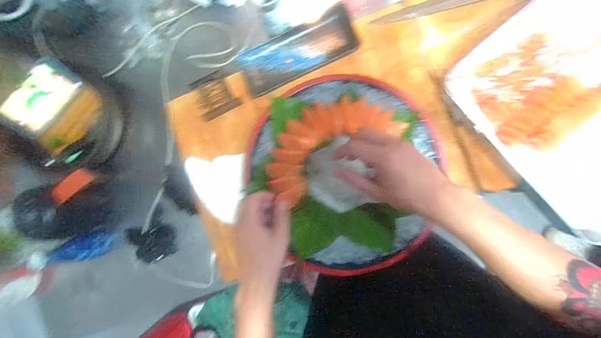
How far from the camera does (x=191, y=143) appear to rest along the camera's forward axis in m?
0.537

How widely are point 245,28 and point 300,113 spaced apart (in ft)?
0.902

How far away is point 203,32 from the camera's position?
0.563 meters

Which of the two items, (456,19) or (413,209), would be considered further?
(456,19)

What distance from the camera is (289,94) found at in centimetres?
45.2

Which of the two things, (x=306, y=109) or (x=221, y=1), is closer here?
(x=306, y=109)

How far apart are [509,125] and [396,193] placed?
0.260m

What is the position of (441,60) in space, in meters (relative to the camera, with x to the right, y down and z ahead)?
(0.239, -0.184, 0.452)

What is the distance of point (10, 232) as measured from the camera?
576 millimetres

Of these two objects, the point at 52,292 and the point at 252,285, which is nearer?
the point at 252,285

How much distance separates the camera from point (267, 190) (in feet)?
1.376

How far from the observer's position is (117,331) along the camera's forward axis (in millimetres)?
832

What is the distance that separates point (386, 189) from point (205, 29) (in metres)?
0.505

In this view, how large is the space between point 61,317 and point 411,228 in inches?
33.90

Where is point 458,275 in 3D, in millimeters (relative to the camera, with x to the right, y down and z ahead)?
(230, 155, 388)

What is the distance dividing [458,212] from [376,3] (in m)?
0.494

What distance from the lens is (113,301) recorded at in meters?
0.820

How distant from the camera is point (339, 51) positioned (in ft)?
1.557

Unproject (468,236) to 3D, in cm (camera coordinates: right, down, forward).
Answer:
(17.9, 7.2, 28.4)

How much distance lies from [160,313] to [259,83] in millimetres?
963

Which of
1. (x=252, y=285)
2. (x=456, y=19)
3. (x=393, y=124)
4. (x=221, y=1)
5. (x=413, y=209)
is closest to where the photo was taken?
(x=413, y=209)

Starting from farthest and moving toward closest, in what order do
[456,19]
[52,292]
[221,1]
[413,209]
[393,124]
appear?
[52,292], [221,1], [456,19], [393,124], [413,209]

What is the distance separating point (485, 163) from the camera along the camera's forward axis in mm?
457
